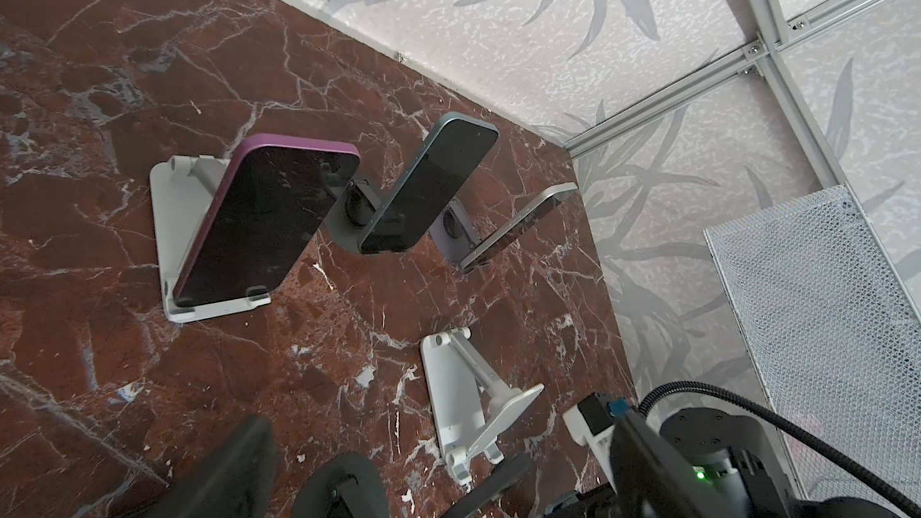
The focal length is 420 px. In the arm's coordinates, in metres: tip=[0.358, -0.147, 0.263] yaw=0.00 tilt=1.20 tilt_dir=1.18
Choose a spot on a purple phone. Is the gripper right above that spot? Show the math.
Purple phone: at (285, 175)
Where the gripper would land: (136, 474)
Error right in the picture ≈ -0.005 m (measured parallel to the ground, though from here the point appears right of the landing spot)
Error up in the picture ≈ 0.125 m
Picture right, in the arm's axes = (cos(yaw), sin(yaw)) = (cos(0.00), sin(0.00)) = (1.000, 0.000)
Picture up, in the arm's axes = (-sin(yaw), cos(yaw)) = (0.000, 1.000)
Move = error right × picture right + error up × picture up = -0.005 × (1.000, 0.000) + 0.125 × (0.000, 1.000) = (-0.005, 0.125) m
Target = tip + move = (0.358, -0.147) + (-0.005, 0.125) = (0.353, -0.022) m
Length of the move = √((-0.005)² + 0.125²) = 0.125 m
Lined up (within 0.02 m)? 0.125 ≥ 0.02, so no
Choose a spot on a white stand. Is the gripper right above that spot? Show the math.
White stand: at (459, 369)
Where the gripper would land: (136, 474)
Error right in the picture ≈ 0.265 m
Error up in the picture ≈ 0.090 m
Picture right, in the arm's axes = (cos(yaw), sin(yaw)) = (cos(0.00), sin(0.00)) = (1.000, 0.000)
Picture up, in the arm's axes = (-sin(yaw), cos(yaw)) = (0.000, 1.000)
Move = error right × picture right + error up × picture up = 0.265 × (1.000, 0.000) + 0.090 × (0.000, 1.000) = (0.265, 0.090) m
Target = tip + move = (0.358, -0.147) + (0.265, 0.090) = (0.623, -0.057) m
Length of the move = √(0.265² + 0.090²) = 0.280 m
Lined up (within 0.02 m)? 0.280 ≥ 0.02, so no
